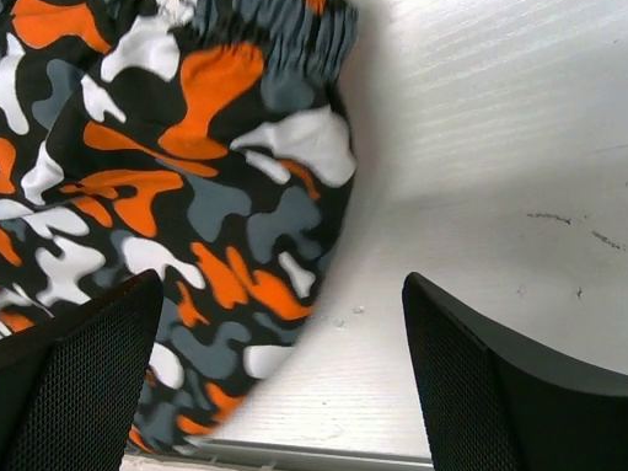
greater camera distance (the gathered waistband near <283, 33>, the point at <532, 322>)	the point at <532, 322>
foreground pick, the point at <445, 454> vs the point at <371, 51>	the point at <445, 454>
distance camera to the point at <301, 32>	0.152 m
